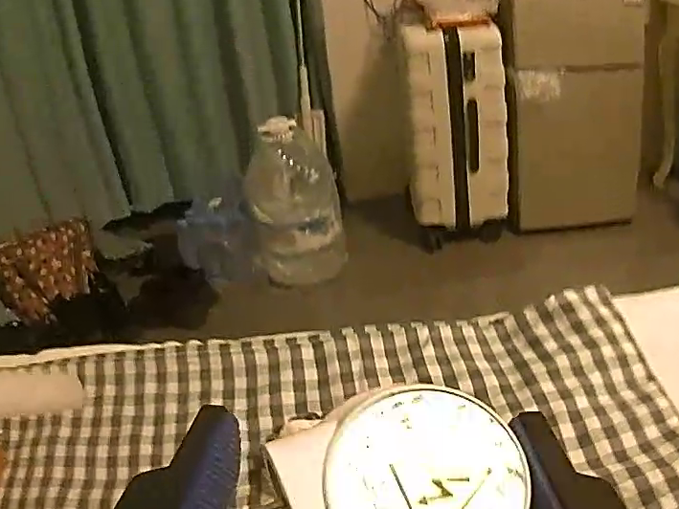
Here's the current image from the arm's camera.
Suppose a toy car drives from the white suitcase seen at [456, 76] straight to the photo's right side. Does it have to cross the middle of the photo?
no
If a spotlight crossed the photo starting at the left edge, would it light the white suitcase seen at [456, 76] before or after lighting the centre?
after
